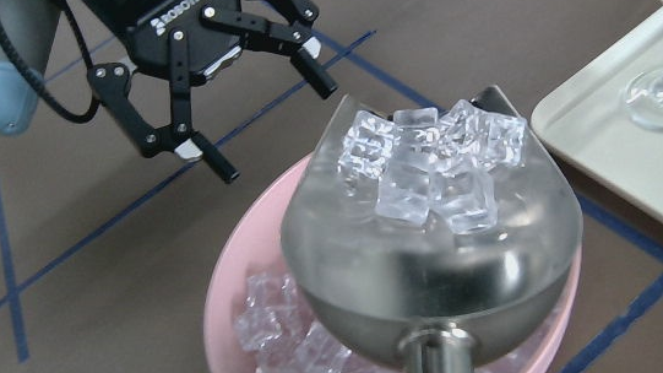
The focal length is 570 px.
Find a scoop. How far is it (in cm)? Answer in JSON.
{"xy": [429, 301], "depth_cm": 15.7}
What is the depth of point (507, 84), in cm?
49.0
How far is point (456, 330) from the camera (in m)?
0.151
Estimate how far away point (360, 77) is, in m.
0.569
